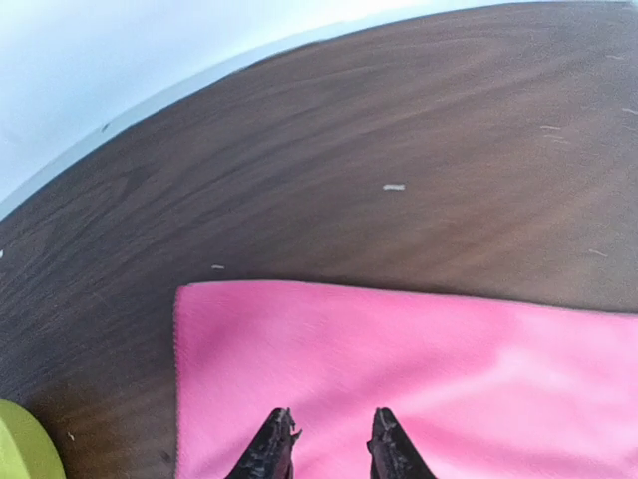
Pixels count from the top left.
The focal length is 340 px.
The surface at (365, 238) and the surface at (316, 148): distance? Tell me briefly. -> Approximately 6.5 centimeters.
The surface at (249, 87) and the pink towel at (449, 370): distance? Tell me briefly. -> Approximately 22.6 centimeters.
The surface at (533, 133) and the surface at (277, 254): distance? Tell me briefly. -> Approximately 20.7 centimeters.
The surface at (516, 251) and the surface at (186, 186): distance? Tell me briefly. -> Approximately 21.1 centimeters.
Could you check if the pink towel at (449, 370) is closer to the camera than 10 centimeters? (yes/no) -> No
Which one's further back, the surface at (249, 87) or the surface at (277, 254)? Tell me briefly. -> Probably the surface at (249, 87).
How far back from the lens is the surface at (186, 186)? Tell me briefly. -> Roughly 19.7 centimeters from the viewpoint.
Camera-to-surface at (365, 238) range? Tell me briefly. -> Depth: 18.8 centimeters.
